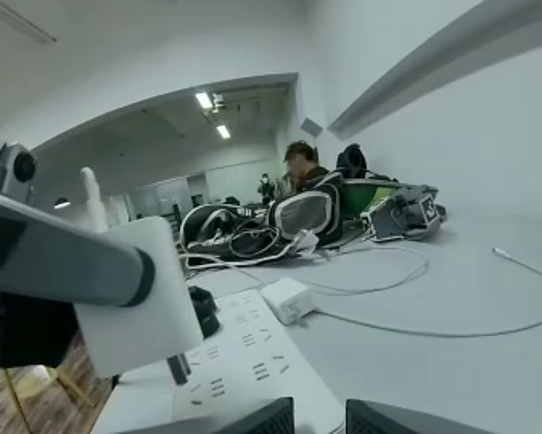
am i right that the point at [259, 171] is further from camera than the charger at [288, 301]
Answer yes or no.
Yes.

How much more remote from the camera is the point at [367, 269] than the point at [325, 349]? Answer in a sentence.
Behind the point at [325, 349], at a greater camera distance, sits the point at [367, 269], by 6.8 in.

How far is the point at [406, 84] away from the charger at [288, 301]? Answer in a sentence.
The real-world distance between the point at [406, 84] and the charger at [288, 301] is approximately 62.5 in.

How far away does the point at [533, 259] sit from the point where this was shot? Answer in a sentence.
By my estimate, the point at [533, 259] is 9.1 in from the camera.

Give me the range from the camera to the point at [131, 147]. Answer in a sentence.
In this image, the depth of the point at [131, 147] is roughly 203.9 in.

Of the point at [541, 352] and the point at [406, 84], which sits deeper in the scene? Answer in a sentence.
From the camera's viewpoint, the farther of the point at [541, 352] and the point at [406, 84] is the point at [406, 84].

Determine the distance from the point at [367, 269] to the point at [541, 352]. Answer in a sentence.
The point at [541, 352] lies at a distance from the point at [367, 269] of about 10.6 in.

